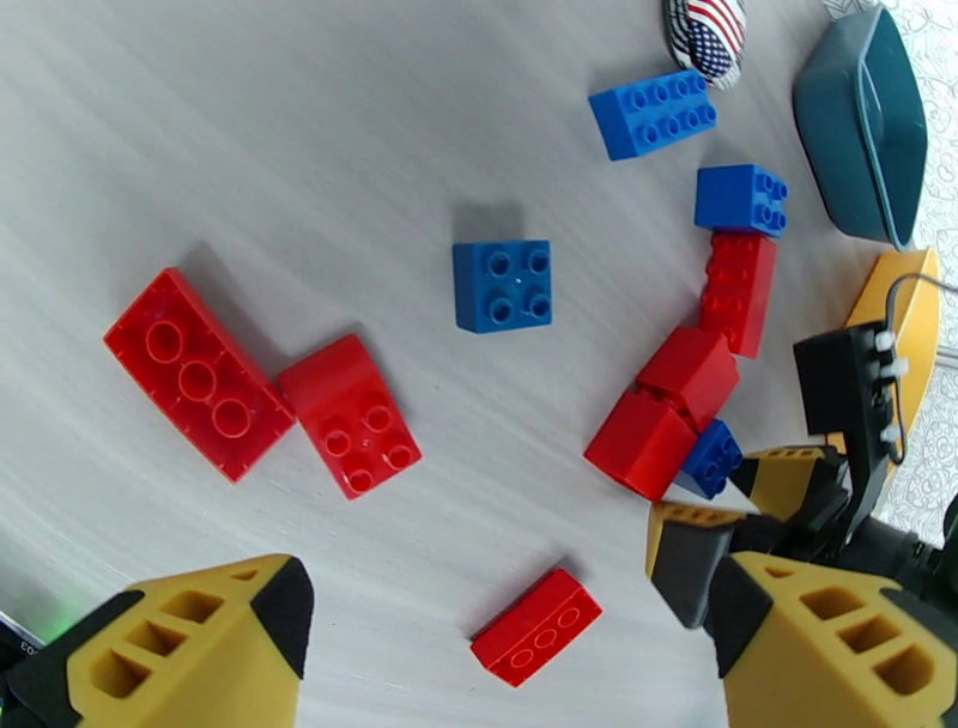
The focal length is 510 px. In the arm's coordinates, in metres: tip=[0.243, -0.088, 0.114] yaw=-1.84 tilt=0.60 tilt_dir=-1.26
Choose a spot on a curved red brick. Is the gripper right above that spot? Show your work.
Curved red brick: pixel (350, 412)
Going straight down, the gripper lands at: (368, 463)
Offset right in the image ≈ -0.004 m
Offset up in the image ≈ 0.019 m
Image right, in the arm's axes = (cos(yaw), sin(yaw)) = (cos(-1.84), sin(-1.84)) = (-0.266, -0.964)
Image up, in the arm's axes = (-sin(yaw), cos(yaw)) = (0.964, -0.266)
Move = offset right · image right + offset up · image up = -0.004 · (-0.266, -0.964) + 0.019 · (0.964, -0.266) = (0.019, -0.001) m
New position = tip + move = (0.243, -0.088) + (0.019, -0.001) = (0.262, -0.089) m
Length of the move = √(0.019² + (-0.001)²) = 0.019 m
Lined up (within 0.02 m)? 0.019 < 0.02, so yes
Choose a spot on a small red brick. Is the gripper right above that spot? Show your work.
Small red brick: pixel (537, 624)
Going straight down, the gripper lands at: (368, 463)
Offset right in the image ≈ 0.074 m
Offset up in the image ≈ -0.099 m
Image right, in the arm's axes = (cos(yaw), sin(yaw)) = (cos(-1.84), sin(-1.84)) = (-0.266, -0.964)
Image up, in the arm's axes = (-sin(yaw), cos(yaw)) = (0.964, -0.266)
Move = offset right · image right + offset up · image up = 0.074 · (-0.266, -0.964) + (-0.099) · (0.964, -0.266) = (-0.115, -0.045) m
New position = tip + move = (0.243, -0.088) + (-0.115, -0.045) = (0.128, -0.133) m
Length of the move = √((-0.115)² + (-0.045)²) = 0.123 m
Lined up (within 0.02 m)? 0.123 ≥ 0.02, so no
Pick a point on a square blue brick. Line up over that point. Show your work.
Square blue brick: pixel (503, 285)
Going straight down, the gripper lands at: (368, 463)
Offset right in the image ≈ 0.051 m
Offset up in the image ≈ 0.059 m
Image right, in the arm's axes = (cos(yaw), sin(yaw)) = (cos(-1.84), sin(-1.84)) = (-0.266, -0.964)
Image up, in the arm's axes = (-sin(yaw), cos(yaw)) = (0.964, -0.266)
Move = offset right · image right + offset up · image up = 0.051 · (-0.266, -0.964) + 0.059 · (0.964, -0.266) = (0.043, -0.065) m
New position = tip + move = (0.243, -0.088) + (0.043, -0.065) = (0.286, -0.153) m
Length of the move = √(0.043² + (-0.065)²) = 0.078 m
Lined up to begin with (within 0.02 m)? 0.078 ≥ 0.02, so no
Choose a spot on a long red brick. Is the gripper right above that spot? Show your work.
Long red brick: pixel (196, 371)
Going straight down, the gripper lands at: (368, 463)
Offset right in the image ≈ -0.054 m
Offset up in the image ≈ 0.036 m
Image right, in the arm's axes = (cos(yaw), sin(yaw)) = (cos(-1.84), sin(-1.84)) = (-0.266, -0.964)
Image up, in the arm's axes = (-sin(yaw), cos(yaw)) = (0.964, -0.266)
Move = offset right · image right + offset up · image up = -0.054 · (-0.266, -0.964) + 0.036 · (0.964, -0.266) = (0.049, 0.042) m
New position = tip + move = (0.243, -0.088) + (0.049, 0.042) = (0.292, -0.046) m
Length of the move = √(0.049² + 0.042²) = 0.065 m
Lined up (within 0.02 m)? 0.065 ≥ 0.02, so no
